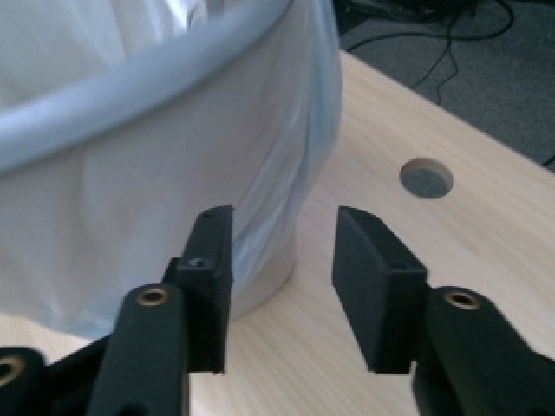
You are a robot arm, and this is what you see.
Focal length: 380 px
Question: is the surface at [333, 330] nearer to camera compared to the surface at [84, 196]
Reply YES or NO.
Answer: NO

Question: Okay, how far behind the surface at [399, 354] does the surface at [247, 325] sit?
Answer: 236 mm

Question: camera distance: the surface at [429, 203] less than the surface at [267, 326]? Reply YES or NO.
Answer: NO

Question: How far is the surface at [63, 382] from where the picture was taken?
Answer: 60 mm

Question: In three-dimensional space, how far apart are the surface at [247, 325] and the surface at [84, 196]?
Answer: 218 mm

